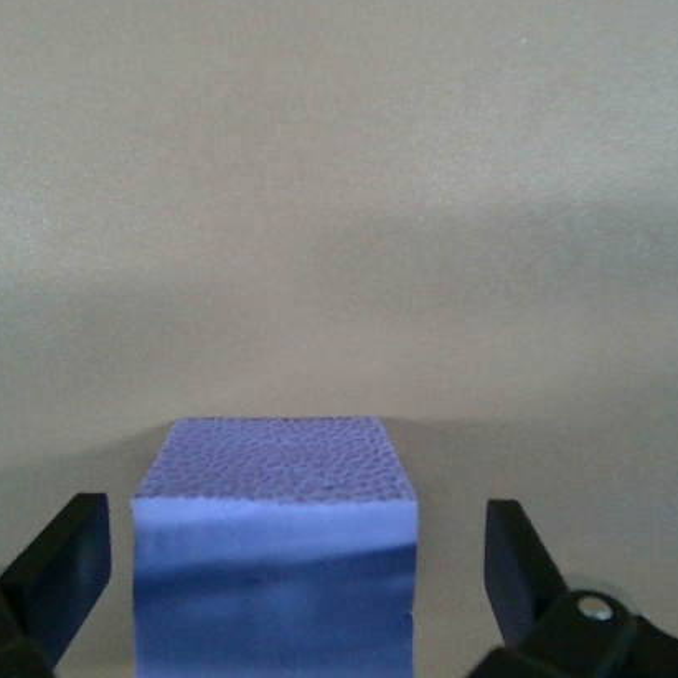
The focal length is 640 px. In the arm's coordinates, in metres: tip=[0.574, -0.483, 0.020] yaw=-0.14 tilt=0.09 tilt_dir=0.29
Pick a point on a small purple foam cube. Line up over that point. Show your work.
Small purple foam cube: at (276, 538)
Spot straight below the gripper: (298, 530)
Error right in the picture ≈ -0.004 m
Error up in the picture ≈ 0.015 m
Picture right, in the arm's axes = (cos(yaw), sin(yaw)) = (cos(-0.14), sin(-0.14)) = (0.990, -0.140)
Picture up, in the arm's axes = (-sin(yaw), cos(yaw)) = (0.140, 0.990)
Move = error right · picture right + error up · picture up = -0.004 · (0.990, -0.140) + 0.015 · (0.140, 0.990) = (-0.002, 0.015) m
Target = tip + move = (0.574, -0.483) + (-0.002, 0.015) = (0.572, -0.468) m
Length of the move = √((-0.002)² + 0.015²) = 0.015 m
Lined up to begin with (within 0.02 m)? 0.015 < 0.02, so yes
